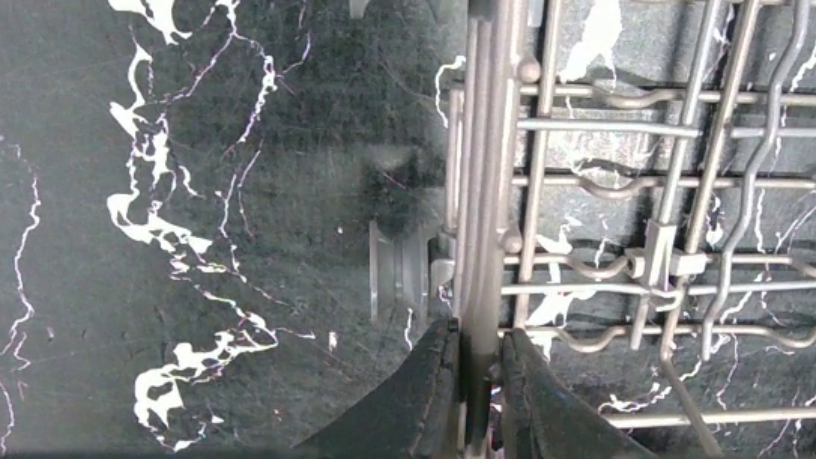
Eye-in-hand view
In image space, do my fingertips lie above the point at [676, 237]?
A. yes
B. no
B.
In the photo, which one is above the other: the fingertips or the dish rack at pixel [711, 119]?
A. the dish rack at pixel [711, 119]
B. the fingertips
A.
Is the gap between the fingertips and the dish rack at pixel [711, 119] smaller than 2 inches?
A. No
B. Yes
A.
